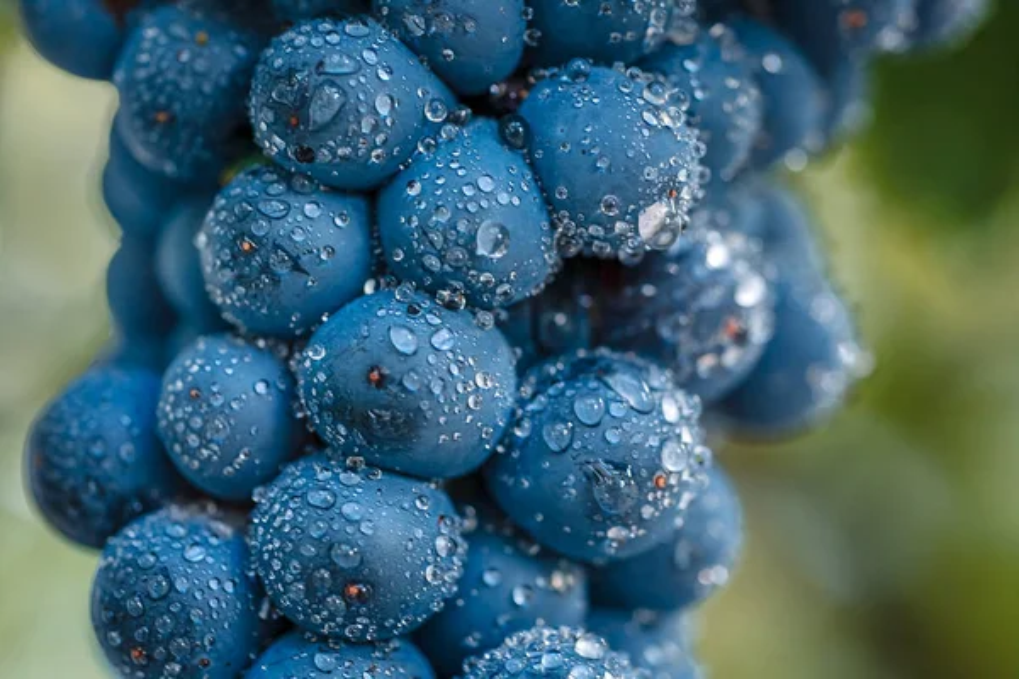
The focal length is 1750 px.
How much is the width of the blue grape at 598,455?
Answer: Looks like 0.014m.
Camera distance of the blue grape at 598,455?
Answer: 0.114m.
